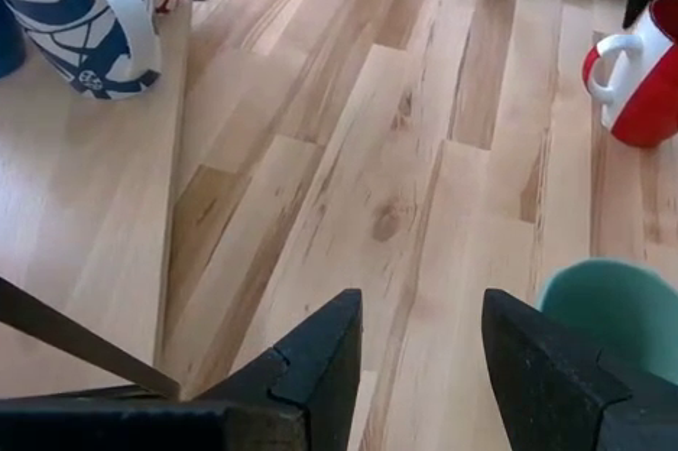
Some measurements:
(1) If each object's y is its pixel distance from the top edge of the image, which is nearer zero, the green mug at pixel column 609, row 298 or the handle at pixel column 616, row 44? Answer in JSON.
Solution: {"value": "the handle"}
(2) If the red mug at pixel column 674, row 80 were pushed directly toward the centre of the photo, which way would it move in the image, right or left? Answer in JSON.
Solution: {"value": "left"}
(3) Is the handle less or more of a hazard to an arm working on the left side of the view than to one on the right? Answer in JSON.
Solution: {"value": "less"}
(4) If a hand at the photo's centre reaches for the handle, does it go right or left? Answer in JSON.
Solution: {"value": "right"}
